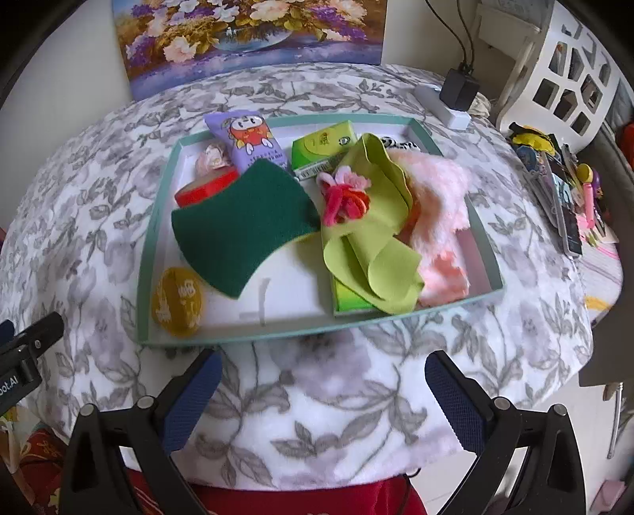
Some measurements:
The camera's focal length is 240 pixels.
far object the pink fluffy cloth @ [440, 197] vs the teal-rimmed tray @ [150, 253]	the teal-rimmed tray
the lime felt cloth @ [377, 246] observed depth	15.6 cm
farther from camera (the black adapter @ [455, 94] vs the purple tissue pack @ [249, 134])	the black adapter
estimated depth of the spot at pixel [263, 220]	16.1 cm
